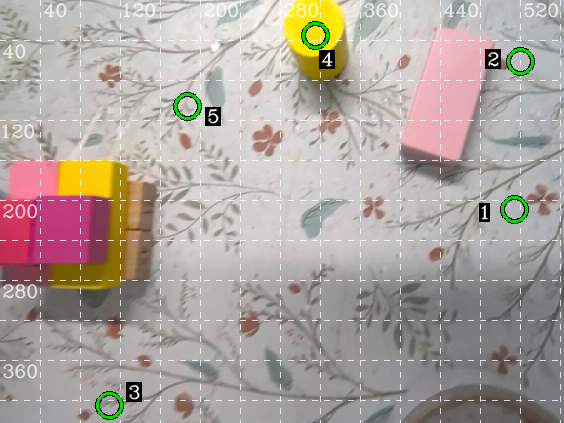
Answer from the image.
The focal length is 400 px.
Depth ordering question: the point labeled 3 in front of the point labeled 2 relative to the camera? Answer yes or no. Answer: No
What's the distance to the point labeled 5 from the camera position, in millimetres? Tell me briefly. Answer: That's 236 mm.
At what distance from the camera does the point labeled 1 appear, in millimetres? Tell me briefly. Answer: Estimated at 192 mm.
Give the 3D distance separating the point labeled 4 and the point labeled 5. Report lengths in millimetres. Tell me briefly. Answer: It's about 87 mm.
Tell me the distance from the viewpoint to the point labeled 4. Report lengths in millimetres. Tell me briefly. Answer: The camera is 190 mm from the point labeled 4.
